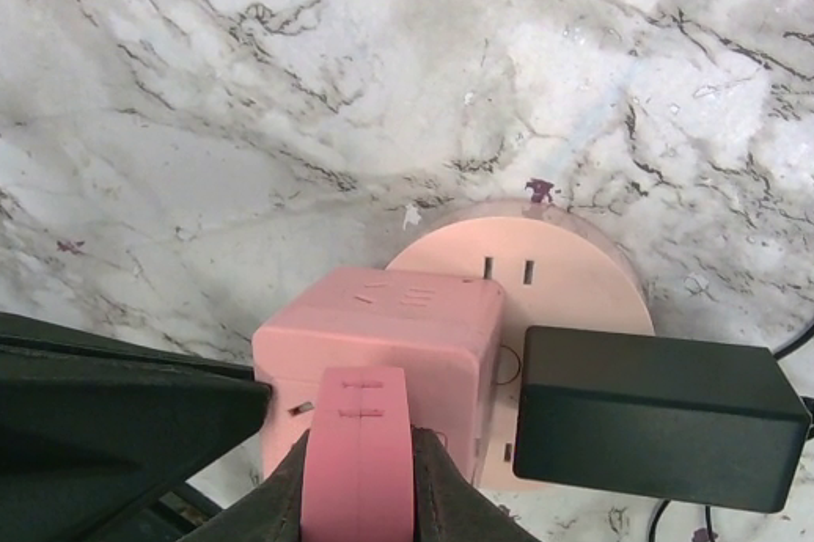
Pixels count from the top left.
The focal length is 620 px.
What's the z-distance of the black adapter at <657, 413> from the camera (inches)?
6.1
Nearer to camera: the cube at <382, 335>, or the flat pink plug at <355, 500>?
flat pink plug
